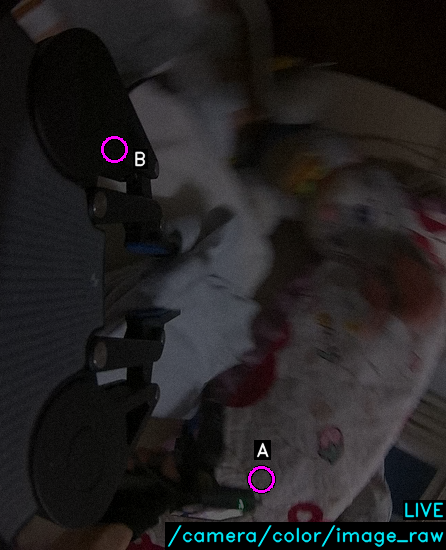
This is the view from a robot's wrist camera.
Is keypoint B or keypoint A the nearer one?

Keypoint B is the nearer one.

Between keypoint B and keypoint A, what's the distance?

About 500mm.

